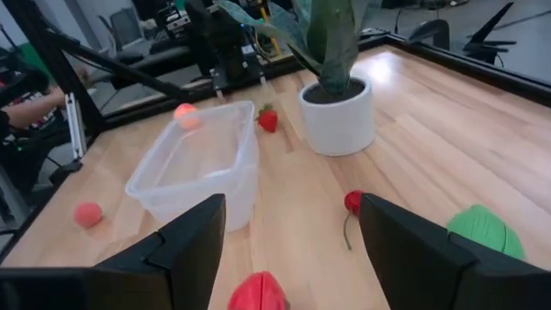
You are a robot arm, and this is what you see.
The distance from the camera to the spot at column 446, row 210 is 283 mm.
The distance from the camera to the spot at column 17, row 56 is 829 mm.
The distance from the camera to the spot at column 111, row 213 is 412 mm.
The distance from the camera to the spot at column 309, row 136 is 407 mm.
The distance from the camera to the spot at column 154, row 180 is 319 mm.
The distance from the camera to the spot at column 195, row 93 is 703 mm.
